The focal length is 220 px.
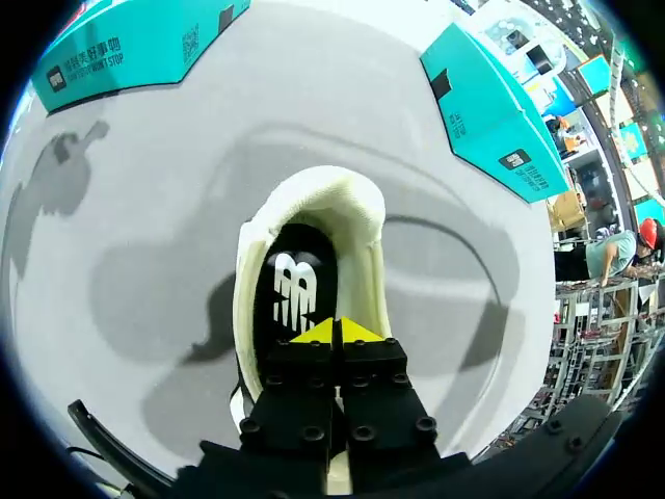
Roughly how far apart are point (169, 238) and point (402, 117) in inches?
12.47

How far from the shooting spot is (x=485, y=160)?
292 mm

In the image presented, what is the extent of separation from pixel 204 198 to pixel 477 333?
0.37 m

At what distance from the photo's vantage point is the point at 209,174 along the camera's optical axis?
0.553 ft

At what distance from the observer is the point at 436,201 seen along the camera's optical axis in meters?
0.26

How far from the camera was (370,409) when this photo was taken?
0.05 meters

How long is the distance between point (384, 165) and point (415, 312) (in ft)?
0.55

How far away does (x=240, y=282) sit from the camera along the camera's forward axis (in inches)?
3.51

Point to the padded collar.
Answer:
(312,199)

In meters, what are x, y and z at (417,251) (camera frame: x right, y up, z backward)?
(0.089, -0.013, -0.233)

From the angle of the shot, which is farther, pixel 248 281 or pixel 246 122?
pixel 246 122

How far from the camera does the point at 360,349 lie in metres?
0.08

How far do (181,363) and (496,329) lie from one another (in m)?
0.42

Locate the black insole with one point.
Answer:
(295, 286)

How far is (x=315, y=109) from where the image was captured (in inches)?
8.69

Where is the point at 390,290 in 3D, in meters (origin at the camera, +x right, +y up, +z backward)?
(0.053, -0.051, -0.212)

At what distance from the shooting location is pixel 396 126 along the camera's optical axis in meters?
0.26

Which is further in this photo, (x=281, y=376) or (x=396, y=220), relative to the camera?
(x=396, y=220)

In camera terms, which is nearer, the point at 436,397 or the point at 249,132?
the point at 249,132
